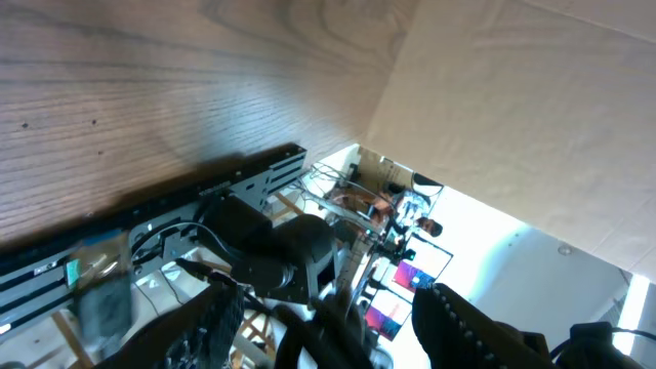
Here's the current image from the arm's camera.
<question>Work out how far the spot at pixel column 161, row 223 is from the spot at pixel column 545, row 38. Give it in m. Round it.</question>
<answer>Between the spot at pixel column 161, row 223 and the spot at pixel column 545, row 38, the distance is 0.75 meters.</answer>
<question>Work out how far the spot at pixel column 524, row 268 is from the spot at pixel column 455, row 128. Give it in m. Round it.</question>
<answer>Between the spot at pixel column 524, row 268 and the spot at pixel column 455, row 128, the distance is 3.96 meters.</answer>
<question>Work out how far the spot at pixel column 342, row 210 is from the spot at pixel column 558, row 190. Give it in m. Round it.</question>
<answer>Between the spot at pixel column 342, row 210 and the spot at pixel column 558, row 190, the distance is 2.39 meters.</answer>
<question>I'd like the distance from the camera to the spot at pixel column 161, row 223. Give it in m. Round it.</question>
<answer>Judging by eye, the spot at pixel column 161, row 223 is 0.31 meters from the camera.</answer>
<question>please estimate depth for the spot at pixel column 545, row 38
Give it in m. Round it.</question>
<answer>The spot at pixel column 545, row 38 lies at roughly 0.65 meters from the camera.</answer>
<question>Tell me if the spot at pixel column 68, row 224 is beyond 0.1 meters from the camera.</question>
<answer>Yes.</answer>
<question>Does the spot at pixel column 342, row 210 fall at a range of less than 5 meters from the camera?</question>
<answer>Yes.</answer>
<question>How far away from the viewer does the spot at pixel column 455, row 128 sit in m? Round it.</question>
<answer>From where the picture was taken, the spot at pixel column 455, row 128 is about 0.77 meters away.</answer>
